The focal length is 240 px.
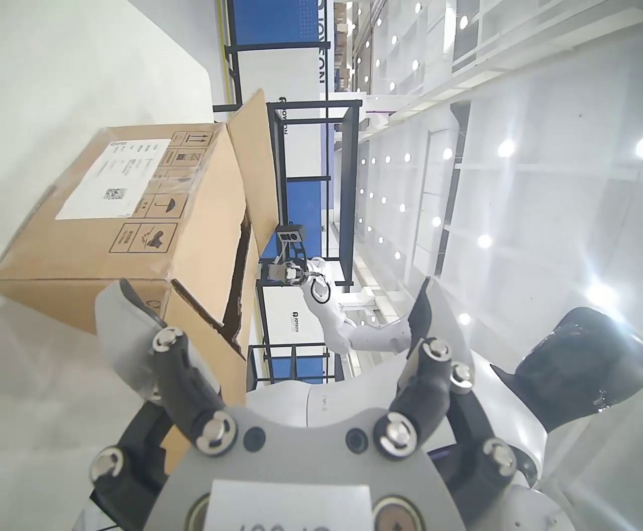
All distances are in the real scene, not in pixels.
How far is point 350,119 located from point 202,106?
628mm

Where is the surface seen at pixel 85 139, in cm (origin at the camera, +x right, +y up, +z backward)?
(-25.6, 15.1, -25.7)

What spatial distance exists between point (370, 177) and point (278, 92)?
446.6cm

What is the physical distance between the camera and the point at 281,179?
1238mm

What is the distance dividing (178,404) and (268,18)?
3.515 m

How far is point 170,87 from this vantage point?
1.457 ft

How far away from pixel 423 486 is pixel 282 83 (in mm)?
3367

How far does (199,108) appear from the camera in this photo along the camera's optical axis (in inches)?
23.11

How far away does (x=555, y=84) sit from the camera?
259.9 centimetres

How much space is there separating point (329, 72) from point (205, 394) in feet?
11.251

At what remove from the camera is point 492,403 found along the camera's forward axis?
411 millimetres

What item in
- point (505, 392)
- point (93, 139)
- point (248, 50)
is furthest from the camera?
point (248, 50)

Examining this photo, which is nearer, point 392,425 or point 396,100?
point 392,425

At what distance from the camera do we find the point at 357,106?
927mm

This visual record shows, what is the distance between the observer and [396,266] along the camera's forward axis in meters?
6.106

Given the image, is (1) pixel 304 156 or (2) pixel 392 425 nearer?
(2) pixel 392 425

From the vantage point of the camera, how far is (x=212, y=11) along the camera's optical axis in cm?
205.0

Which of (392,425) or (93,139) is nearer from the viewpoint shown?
(392,425)

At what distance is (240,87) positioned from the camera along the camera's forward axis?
2.634m

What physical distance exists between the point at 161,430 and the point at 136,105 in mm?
457

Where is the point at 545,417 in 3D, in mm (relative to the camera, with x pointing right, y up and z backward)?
(475, -293, -435)

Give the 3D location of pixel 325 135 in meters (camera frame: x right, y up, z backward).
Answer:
(0.222, 1.611, -2.852)

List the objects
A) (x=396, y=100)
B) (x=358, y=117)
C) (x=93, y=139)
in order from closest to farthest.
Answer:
(x=93, y=139)
(x=358, y=117)
(x=396, y=100)
